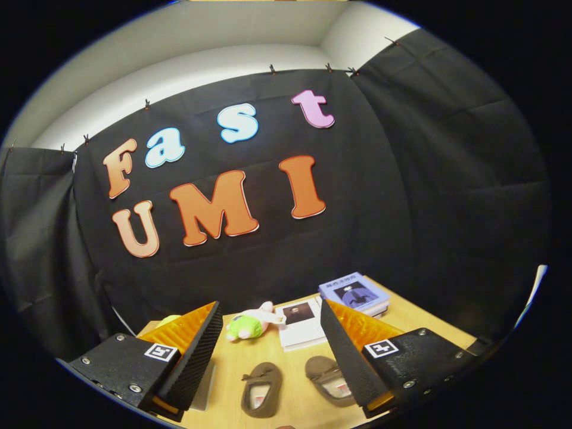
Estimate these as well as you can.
From this vantage point, how far off is the surface at column 328, row 221, in cm? A rough figure will do. Digits only.
92
depth of the surface at column 164, row 101
Answer in cm. A rough figure will do. Digits only.
80
I'm wondering how far the surface at column 286, row 347 is from the surface at column 164, row 101. Answer in cm. A rough figure will do. Digits only.
147
What distance separates the surface at column 264, row 300 from the camera, in cm? A rough figure will do. Digits only.
87
What's the depth to the surface at column 321, row 258, in cm? A rough figure will do. Digits only.
91
